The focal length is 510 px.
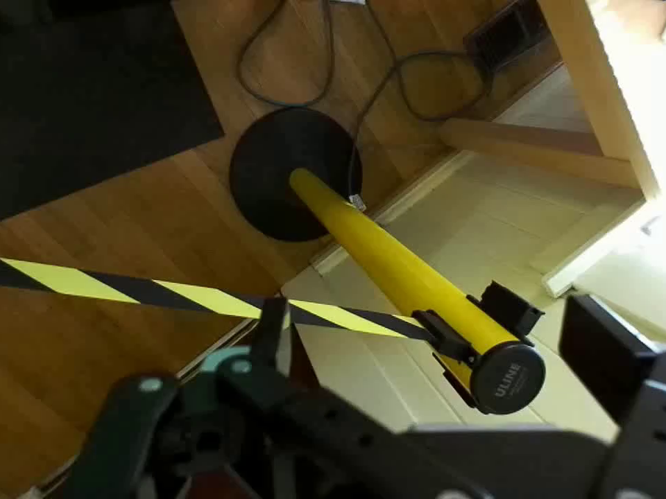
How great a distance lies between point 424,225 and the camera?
125.1 cm

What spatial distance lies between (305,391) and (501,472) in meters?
0.04

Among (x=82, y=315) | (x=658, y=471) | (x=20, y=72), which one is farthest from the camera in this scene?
(x=82, y=315)

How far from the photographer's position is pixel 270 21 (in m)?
1.27

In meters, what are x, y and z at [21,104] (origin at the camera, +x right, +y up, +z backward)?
(-0.708, 0.329, -1.161)

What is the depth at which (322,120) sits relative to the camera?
1.37 meters

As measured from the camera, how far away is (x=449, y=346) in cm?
46.3

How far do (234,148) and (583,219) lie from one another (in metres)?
0.85

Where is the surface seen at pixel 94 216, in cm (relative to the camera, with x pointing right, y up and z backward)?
(-59.9, 8.3, -128.1)

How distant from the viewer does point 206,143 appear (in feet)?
4.24

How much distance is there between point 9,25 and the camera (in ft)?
3.64

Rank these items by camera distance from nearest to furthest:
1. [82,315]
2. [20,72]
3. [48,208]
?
[20,72], [48,208], [82,315]

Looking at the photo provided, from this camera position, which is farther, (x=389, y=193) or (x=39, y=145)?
(x=389, y=193)

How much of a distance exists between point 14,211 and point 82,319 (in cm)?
32.2

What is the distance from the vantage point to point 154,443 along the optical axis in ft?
0.30

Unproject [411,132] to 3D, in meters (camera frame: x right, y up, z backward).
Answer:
(0.222, 0.332, -1.447)

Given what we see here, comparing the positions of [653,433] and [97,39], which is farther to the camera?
[97,39]

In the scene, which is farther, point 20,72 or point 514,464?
point 20,72

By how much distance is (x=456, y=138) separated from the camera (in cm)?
136.3

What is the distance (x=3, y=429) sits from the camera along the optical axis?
1384 millimetres

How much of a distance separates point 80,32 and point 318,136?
606 millimetres

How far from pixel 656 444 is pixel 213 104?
131.7cm

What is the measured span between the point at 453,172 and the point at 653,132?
26.85 inches
